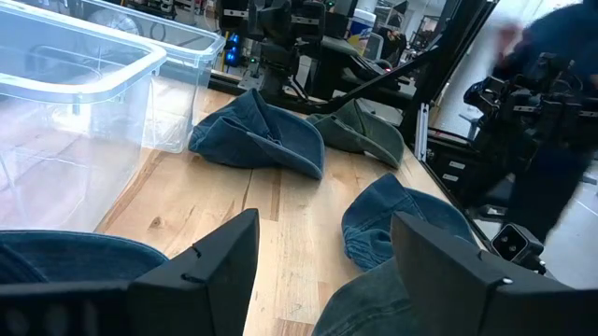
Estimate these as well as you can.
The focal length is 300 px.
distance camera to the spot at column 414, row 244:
3.5 inches
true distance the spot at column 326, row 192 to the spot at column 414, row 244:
14.5 inches
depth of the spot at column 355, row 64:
40.4 inches
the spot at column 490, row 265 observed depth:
2.7 inches
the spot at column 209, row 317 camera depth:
2.4 inches
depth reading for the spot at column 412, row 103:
33.4 inches
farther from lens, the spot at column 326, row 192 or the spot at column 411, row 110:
The spot at column 411, row 110
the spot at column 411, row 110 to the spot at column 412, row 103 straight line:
0.9 inches
